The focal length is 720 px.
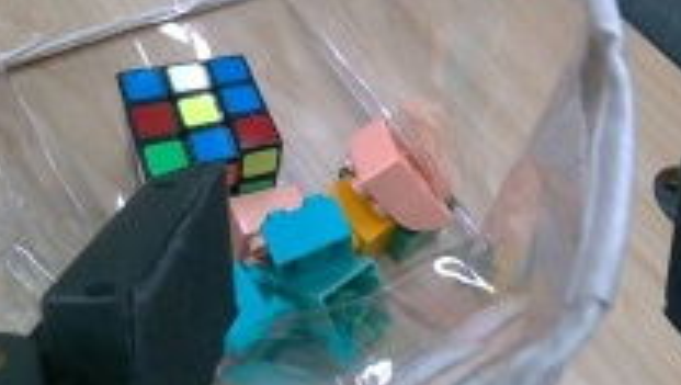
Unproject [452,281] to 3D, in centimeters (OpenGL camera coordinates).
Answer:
(5.4, -4.2, -34.0)

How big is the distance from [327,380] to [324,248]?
0.06m

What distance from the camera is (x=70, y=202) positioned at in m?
0.33

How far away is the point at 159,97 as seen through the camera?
29.7 cm

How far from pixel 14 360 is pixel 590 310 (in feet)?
0.33

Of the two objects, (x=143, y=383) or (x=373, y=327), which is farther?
(x=373, y=327)

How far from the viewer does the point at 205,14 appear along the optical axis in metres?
0.41

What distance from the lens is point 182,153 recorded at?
11.23 inches

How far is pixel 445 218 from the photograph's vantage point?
312 millimetres

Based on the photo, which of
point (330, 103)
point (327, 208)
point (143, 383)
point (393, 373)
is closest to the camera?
point (143, 383)

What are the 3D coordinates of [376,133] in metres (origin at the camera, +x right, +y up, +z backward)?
(0.016, 0.026, -0.305)

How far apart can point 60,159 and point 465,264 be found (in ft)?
0.64

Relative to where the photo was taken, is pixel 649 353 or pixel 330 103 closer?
pixel 649 353

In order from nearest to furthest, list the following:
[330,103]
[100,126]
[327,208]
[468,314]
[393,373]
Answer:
[327,208] < [393,373] < [468,314] < [100,126] < [330,103]

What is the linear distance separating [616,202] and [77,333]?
0.356 ft

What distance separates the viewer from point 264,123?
29.9 centimetres

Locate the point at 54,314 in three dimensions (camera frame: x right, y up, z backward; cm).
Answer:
(-2.6, -1.1, -6.8)

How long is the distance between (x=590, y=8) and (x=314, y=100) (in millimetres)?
238

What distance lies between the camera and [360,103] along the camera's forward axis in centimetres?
39.2

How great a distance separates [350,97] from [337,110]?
0.01m

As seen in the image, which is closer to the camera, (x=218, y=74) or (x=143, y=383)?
(x=143, y=383)

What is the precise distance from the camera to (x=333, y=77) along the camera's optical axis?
1.309 feet

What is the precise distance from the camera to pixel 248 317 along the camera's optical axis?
0.917ft
